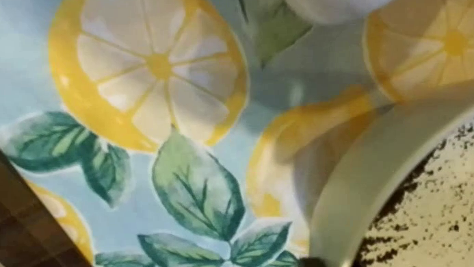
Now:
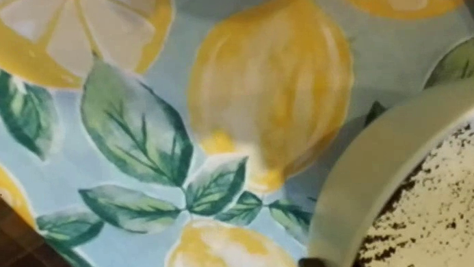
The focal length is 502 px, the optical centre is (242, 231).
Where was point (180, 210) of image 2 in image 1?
[224, 260]
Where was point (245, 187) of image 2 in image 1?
[285, 247]
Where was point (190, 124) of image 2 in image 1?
[245, 191]
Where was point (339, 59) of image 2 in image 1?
hidden
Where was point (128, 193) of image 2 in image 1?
[181, 242]
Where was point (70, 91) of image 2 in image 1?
[146, 154]
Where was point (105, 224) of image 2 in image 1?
[156, 266]
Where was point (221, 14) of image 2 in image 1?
[288, 105]
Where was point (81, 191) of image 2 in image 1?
[139, 236]
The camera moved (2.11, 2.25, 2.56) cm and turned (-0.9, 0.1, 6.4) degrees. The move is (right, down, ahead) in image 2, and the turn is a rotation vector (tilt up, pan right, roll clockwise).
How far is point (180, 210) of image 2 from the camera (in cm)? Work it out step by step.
Same point in image 1: (224, 260)
Lens distortion: small
Without the rotation = (224, 260) rotated by (0.9, -0.1, -6.4) degrees = (226, 254)
Shift in x = 226 − 180 = 46 px
Pixels from centre = 226 − 242 = -16 px
Depth = (focal length × move right − pixels from centre × move ahead) ÷ shift = (502 × 2.11 − (-16) × 2.56) ÷ 46 = (1059.22 − (-40.96)) ÷ 46 = 1100.18 ÷ 46 = 23.9 cm
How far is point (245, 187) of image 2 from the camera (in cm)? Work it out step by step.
Same point in image 1: (285, 247)
Lens distortion: small
Without the rotation = (285, 247) rotated by (0.9, -0.1, -6.4) degrees = (285, 234)
Shift in y = 234 − 187 = 47 px
Pixels from centre = 234 − 231 = 3 px
Depth = (focal length × move down − pixels from centre × move ahead) ÷ shift = (502 × 2.25 − 3 × 2.56) ÷ 47 = (1129.5 − 7.68) ÷ 47 = 1121.82 ÷ 47 = 23.9 cm
